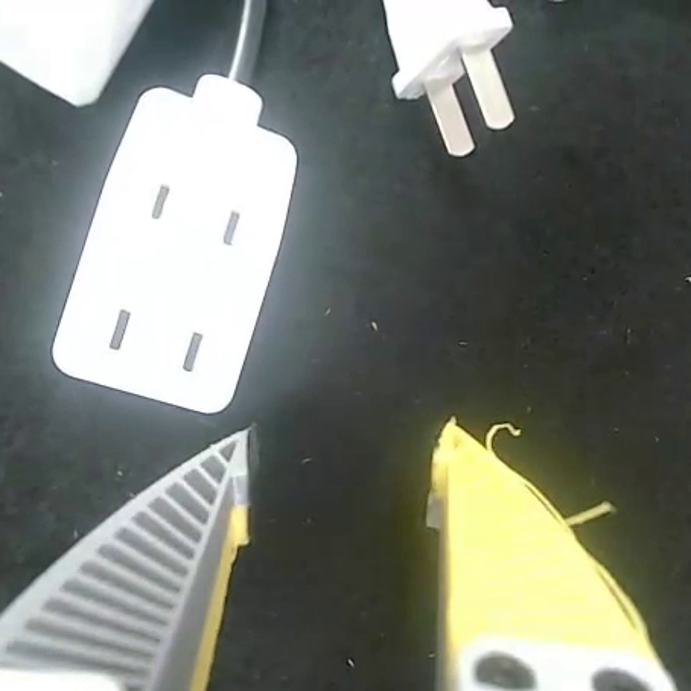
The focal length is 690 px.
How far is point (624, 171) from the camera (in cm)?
15.6
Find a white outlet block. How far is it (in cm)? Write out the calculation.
Location: (187, 224)
Edge pixels: (136, 393), (232, 81)
Size in the image = √((232 - 136)² + (393 - 81)²) = 326 px
Actual size ≈ 5.6 cm
Depth = focal length · actual size / size in the image = 690 · 5.6 / 326 = 11.9 cm
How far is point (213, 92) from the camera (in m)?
0.12
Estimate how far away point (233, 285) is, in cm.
11.4
